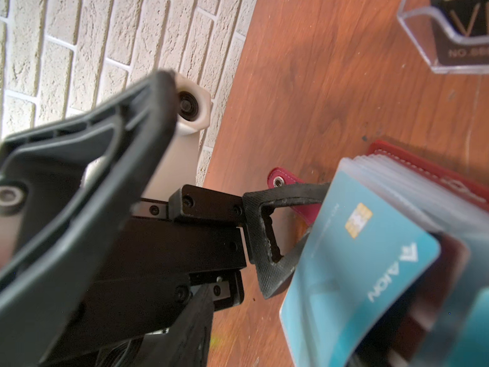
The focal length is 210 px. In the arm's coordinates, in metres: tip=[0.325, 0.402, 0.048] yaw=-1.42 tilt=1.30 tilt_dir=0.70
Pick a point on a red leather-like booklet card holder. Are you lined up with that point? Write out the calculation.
Red leather-like booklet card holder: at (446, 175)
Going straight down, the gripper lands at: (331, 294)
Offset right in the picture ~ 0.067 m
Offset up in the picture ~ 0.036 m
Picture right, in the arm's axes = (cos(yaw), sin(yaw)) = (cos(-1.42), sin(-1.42)) = (0.150, -0.989)
Picture up, in the arm's axes = (-sin(yaw), cos(yaw)) = (0.989, 0.150)
Move = offset right * picture right + offset up * picture up = 0.067 * (0.150, -0.989) + 0.036 * (0.989, 0.150) = (0.046, -0.061) m
Target = tip + move = (0.325, 0.402) + (0.046, -0.061) = (0.371, 0.341) m
Distance to move = sqrt(0.046**2 + (-0.061)**2) = 0.076 m
Lined up (within 0.02 m)? 0.076 >= 0.02, so no
